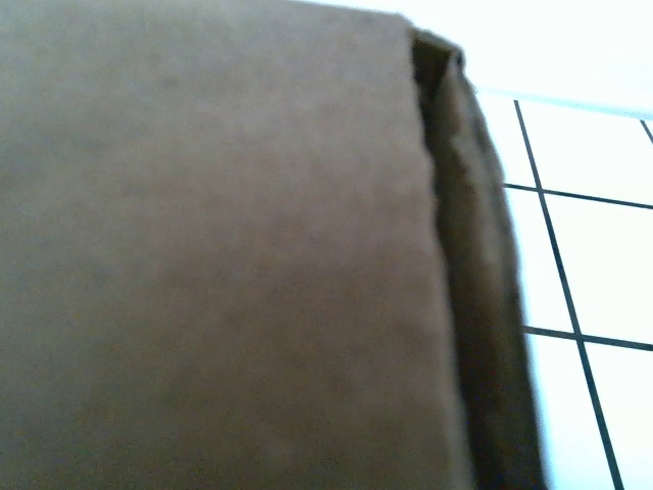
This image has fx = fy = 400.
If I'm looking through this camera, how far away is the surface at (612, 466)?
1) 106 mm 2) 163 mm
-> 2
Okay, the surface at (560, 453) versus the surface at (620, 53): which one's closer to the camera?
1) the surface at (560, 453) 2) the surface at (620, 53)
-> 1
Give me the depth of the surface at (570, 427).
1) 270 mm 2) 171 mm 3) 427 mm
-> 2
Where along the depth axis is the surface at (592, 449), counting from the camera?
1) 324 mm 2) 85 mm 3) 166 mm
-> 3
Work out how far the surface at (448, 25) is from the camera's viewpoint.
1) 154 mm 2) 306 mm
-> 2
